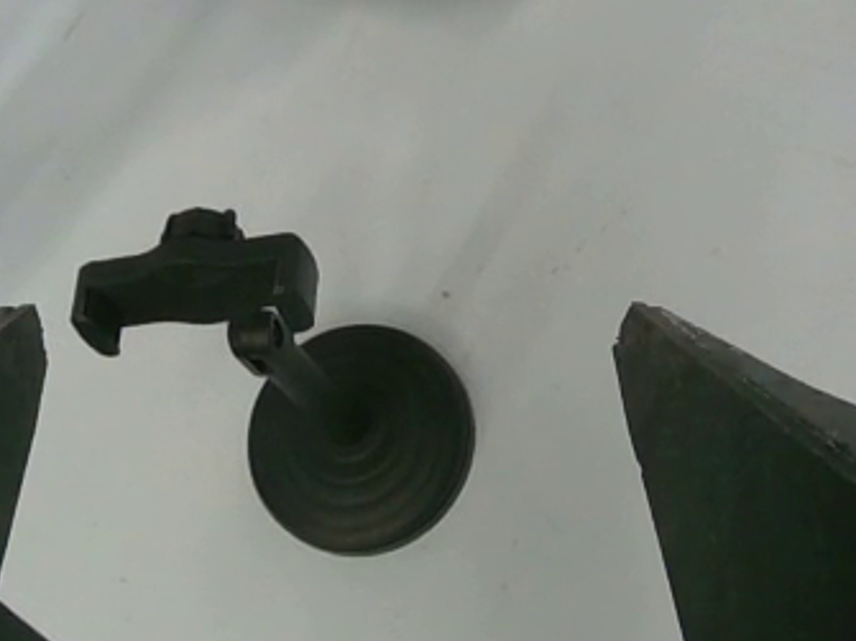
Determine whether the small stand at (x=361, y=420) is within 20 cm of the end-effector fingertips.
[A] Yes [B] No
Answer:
B
